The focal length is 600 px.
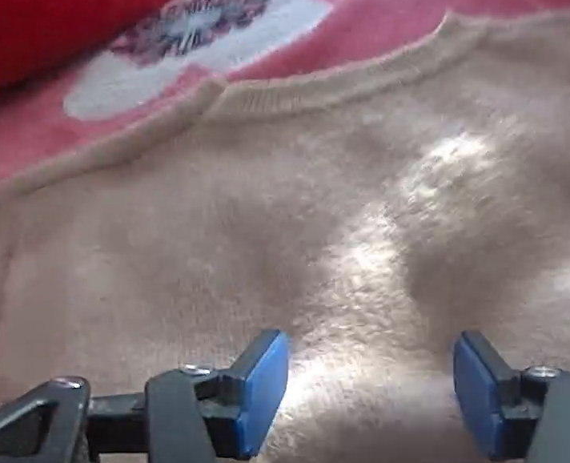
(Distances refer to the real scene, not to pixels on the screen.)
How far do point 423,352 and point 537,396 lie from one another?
62 mm

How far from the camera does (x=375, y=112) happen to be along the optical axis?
0.242m

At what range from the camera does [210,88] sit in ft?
0.884

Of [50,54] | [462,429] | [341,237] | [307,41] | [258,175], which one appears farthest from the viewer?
[50,54]

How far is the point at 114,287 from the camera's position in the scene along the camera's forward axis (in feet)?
0.667

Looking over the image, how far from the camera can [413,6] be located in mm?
331

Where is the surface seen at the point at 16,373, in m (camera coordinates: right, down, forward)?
(-0.092, 0.048, 0.184)

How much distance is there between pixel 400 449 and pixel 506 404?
4.7 cm

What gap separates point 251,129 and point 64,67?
20.6 centimetres

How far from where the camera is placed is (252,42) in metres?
0.340

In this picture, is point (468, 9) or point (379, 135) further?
point (468, 9)

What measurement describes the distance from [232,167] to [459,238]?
9.6 centimetres

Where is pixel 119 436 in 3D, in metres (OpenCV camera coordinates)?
(-0.029, 0.035, 0.096)

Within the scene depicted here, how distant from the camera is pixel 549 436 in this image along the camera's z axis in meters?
0.076

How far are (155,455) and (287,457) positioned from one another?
7.5 centimetres

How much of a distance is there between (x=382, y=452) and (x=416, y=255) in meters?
0.067

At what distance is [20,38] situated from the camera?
35.4cm

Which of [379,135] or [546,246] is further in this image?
[379,135]

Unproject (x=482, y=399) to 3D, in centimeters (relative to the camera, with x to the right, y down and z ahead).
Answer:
(3.7, 3.3, 10.7)

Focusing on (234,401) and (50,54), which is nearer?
(234,401)

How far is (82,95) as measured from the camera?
1.129 ft

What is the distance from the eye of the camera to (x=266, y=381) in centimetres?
12.0

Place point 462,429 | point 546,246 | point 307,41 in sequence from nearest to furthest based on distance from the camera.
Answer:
1. point 462,429
2. point 546,246
3. point 307,41
